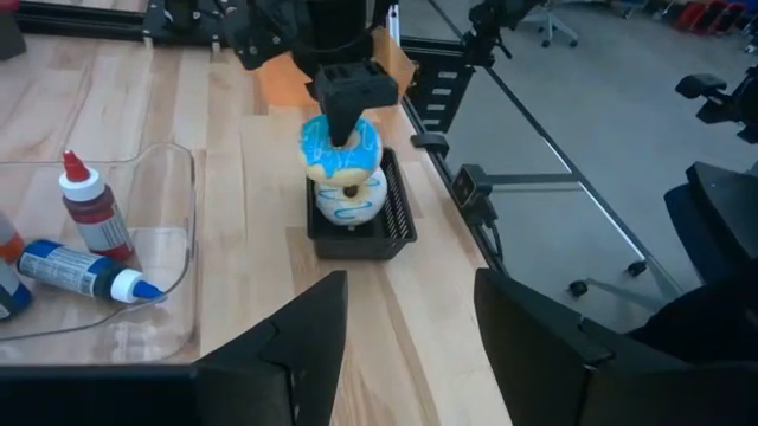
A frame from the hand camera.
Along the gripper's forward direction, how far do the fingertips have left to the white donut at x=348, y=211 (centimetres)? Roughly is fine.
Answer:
30 centimetres
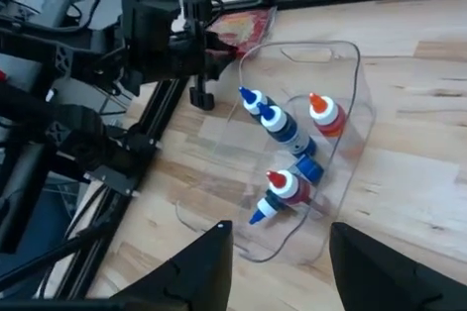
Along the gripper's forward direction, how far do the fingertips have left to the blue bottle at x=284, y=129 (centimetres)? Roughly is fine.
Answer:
29 centimetres
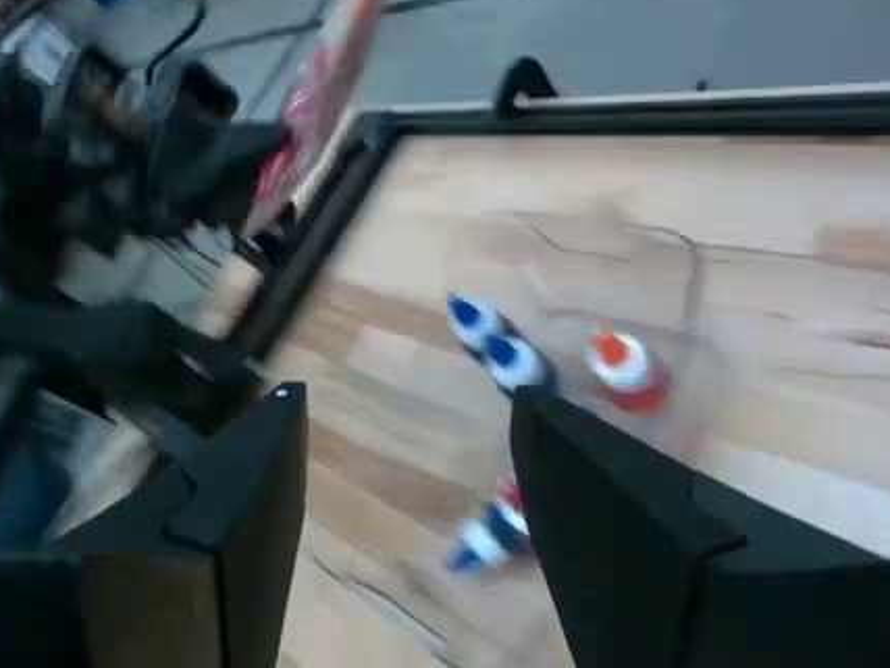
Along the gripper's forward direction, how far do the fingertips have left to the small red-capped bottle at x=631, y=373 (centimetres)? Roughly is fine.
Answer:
22 centimetres
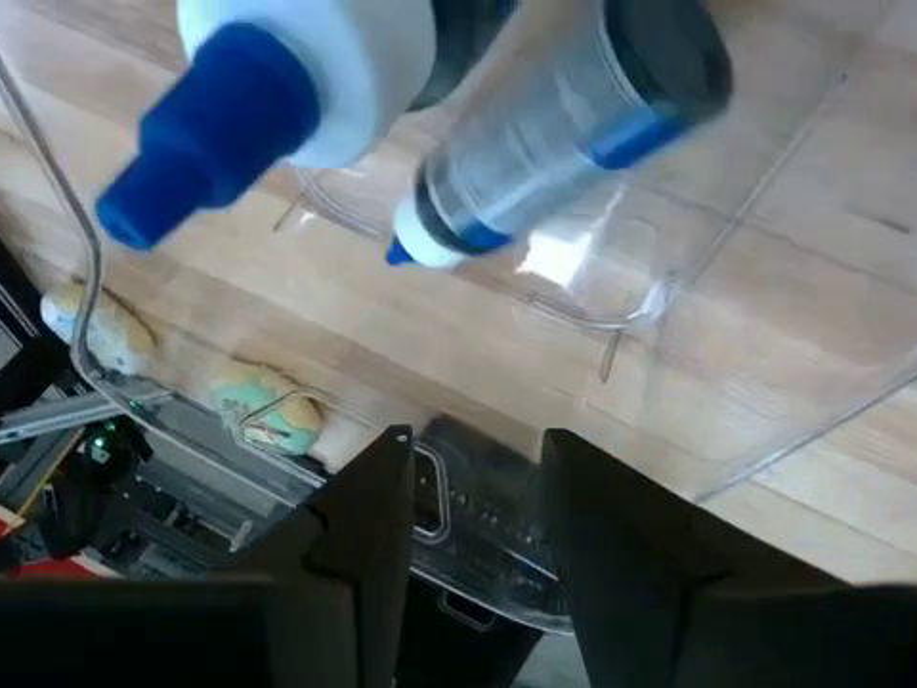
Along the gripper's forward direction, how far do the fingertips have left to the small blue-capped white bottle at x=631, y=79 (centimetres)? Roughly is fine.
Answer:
3 centimetres
